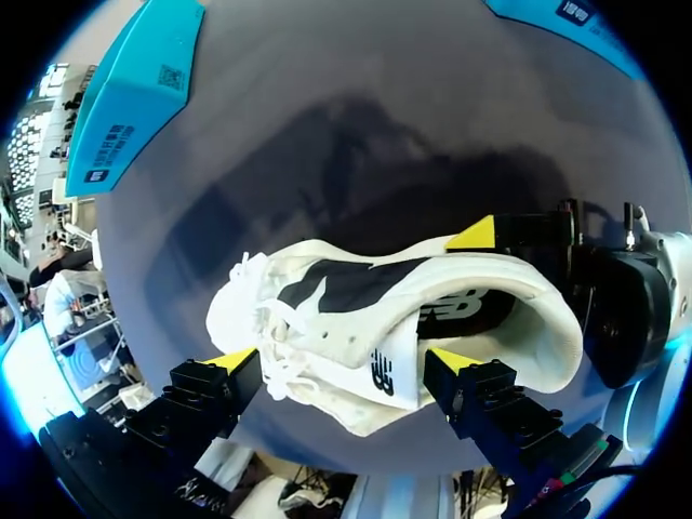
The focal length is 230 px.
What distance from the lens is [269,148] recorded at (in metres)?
0.189

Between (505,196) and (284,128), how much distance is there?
0.203 m

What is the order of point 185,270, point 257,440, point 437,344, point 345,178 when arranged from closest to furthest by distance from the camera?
point 437,344 → point 345,178 → point 185,270 → point 257,440

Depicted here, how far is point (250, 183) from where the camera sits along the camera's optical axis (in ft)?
0.663

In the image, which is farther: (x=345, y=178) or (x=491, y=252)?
(x=345, y=178)

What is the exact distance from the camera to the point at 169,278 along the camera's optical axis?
10.74 inches

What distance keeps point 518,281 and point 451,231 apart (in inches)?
3.47

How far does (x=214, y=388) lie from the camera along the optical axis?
0.061 meters

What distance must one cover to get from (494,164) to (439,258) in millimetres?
109

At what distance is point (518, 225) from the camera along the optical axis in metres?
0.108

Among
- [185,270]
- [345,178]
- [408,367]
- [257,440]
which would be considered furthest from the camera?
[257,440]

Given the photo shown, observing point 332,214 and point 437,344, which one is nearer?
point 437,344

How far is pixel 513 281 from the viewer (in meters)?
0.089

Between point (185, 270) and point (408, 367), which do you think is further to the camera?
point (185, 270)

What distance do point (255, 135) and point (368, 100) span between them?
11.3cm

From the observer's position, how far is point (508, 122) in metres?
0.129

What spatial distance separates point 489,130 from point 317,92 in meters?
0.155

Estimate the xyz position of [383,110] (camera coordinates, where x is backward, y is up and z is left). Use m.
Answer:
(-0.157, 0.128, -0.032)

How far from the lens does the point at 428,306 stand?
0.489ft

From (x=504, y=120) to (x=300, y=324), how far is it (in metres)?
0.226

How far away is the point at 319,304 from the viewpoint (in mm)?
125

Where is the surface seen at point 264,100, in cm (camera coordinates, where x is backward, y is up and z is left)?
(-17.7, 16.7, 8.1)

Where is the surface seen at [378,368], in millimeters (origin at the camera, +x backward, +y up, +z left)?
(-94, -46, -16)
